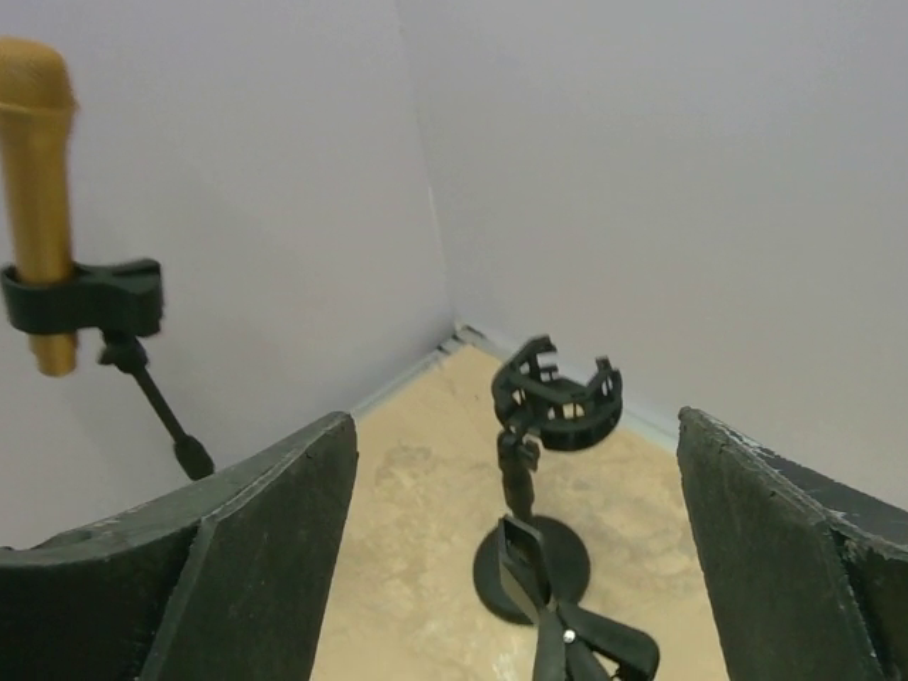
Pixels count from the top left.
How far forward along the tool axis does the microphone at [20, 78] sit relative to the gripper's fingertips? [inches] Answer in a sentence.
Projected onto the approach axis, the distance from the fingertips to the microphone at [20, 78] comes to 10.5 in.
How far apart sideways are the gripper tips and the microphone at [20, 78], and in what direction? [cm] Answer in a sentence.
In the left-right direction, the microphone at [20, 78] is displaced from the claw by 28.1 cm to the left.
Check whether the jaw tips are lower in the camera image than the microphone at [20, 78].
Yes.
